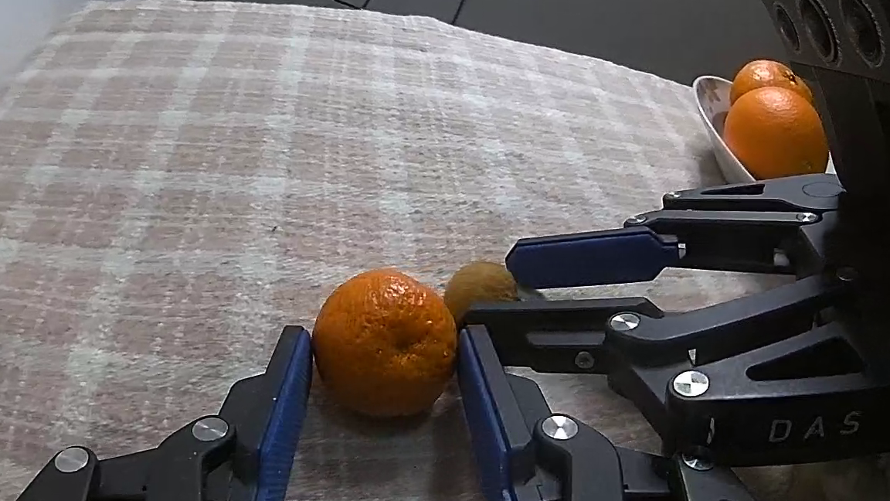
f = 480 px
Of the orange and the pink-and-cream checked woven cloth, the shallower in depth is the orange.
A gripper closing on the orange needs an opening of about 3.6 centimetres.
Taking depth into account, the orange @ (384, 342) and the pink-and-cream checked woven cloth @ (178, 199) are 9.5 centimetres apart.
